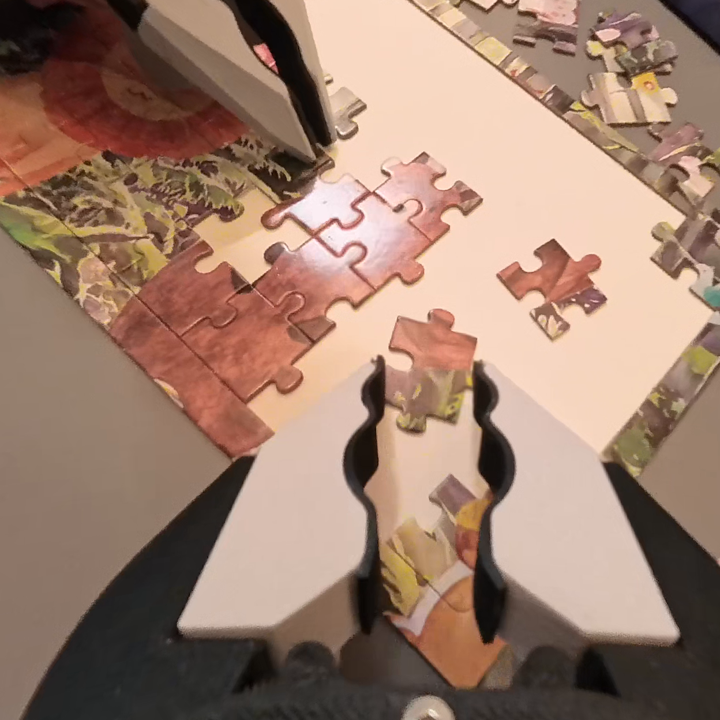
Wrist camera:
From where the picture was taken, point [277, 83] is about 18cm away.
The vector from point [707, 439] to point [115, 379] has a length of 21cm.
Looking through the camera, point [115, 379] is about 17cm away.
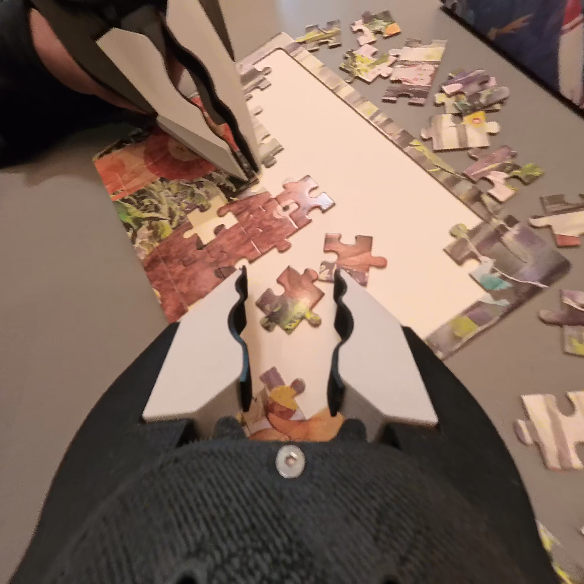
From where the picture was taken, point [441, 322] is about 14cm away.
The vector from point [319, 236] to point [180, 25] has a length of 15cm.
Looking through the camera, point [180, 25] is about 14cm away.
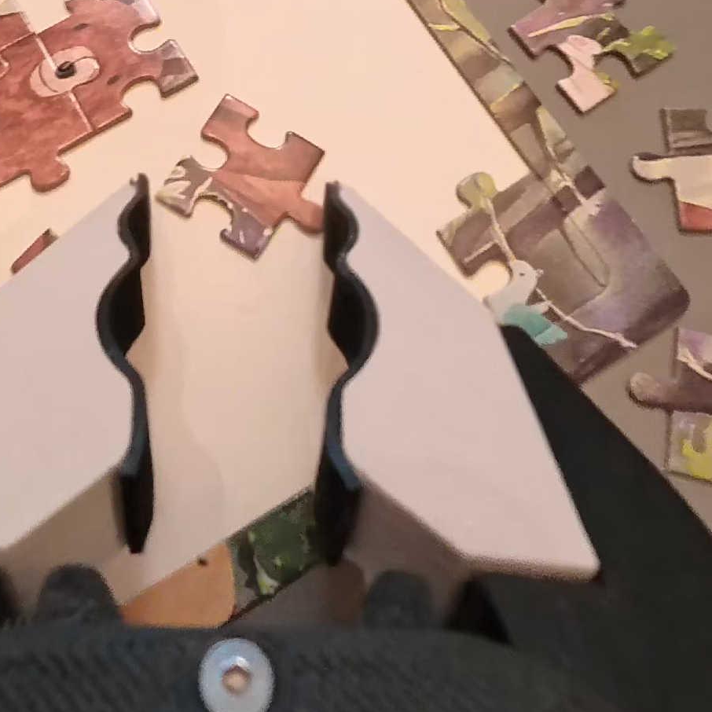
From where the picture was taken, point [42, 89] is about 15cm away.
The vector from point [640, 409] to point [152, 16] has a length of 16cm.
Looking through the camera, point [299, 599] is about 15cm away.
